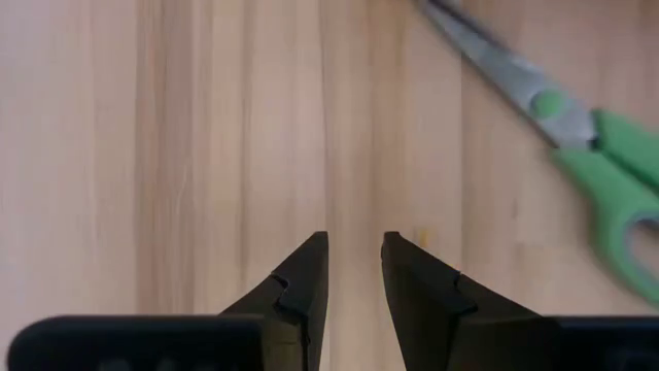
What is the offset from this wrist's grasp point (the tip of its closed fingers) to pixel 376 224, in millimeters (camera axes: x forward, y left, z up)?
(36, -11, 3)

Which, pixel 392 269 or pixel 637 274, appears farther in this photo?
pixel 637 274

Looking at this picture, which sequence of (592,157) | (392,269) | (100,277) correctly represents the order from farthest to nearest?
(100,277) → (592,157) → (392,269)

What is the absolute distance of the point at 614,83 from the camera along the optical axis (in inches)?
5.32

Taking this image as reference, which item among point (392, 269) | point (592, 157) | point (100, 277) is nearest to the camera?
point (392, 269)

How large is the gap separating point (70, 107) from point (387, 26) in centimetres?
14.8

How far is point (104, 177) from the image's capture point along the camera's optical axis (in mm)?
153

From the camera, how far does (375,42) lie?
0.142 meters

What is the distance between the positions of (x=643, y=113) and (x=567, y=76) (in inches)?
1.31

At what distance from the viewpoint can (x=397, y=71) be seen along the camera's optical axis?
14.2 cm

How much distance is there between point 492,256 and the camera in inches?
5.61

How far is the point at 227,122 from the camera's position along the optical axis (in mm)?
148

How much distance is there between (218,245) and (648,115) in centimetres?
18.8

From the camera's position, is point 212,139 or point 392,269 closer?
point 392,269

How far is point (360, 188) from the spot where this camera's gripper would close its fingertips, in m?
0.040

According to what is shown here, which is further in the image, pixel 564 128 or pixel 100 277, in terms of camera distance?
pixel 100 277

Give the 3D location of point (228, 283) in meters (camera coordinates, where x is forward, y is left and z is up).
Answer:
(0.151, 0.045, -0.043)

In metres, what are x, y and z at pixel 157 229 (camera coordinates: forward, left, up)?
(0.152, 0.078, -0.019)

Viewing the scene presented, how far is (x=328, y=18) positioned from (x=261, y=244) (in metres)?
0.103

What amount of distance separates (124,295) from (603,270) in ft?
0.698

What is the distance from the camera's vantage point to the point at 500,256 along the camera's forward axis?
0.467 ft

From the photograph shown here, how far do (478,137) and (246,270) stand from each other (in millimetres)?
116

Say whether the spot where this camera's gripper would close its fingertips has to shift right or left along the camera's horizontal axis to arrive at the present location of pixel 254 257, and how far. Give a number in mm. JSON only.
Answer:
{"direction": "left", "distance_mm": 43}

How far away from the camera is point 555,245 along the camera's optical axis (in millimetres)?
141

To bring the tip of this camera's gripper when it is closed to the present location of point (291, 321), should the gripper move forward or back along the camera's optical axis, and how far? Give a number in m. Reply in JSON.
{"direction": "back", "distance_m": 0.057}

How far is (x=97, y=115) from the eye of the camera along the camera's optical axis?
152 millimetres

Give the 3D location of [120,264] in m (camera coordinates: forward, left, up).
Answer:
(0.154, 0.096, -0.035)
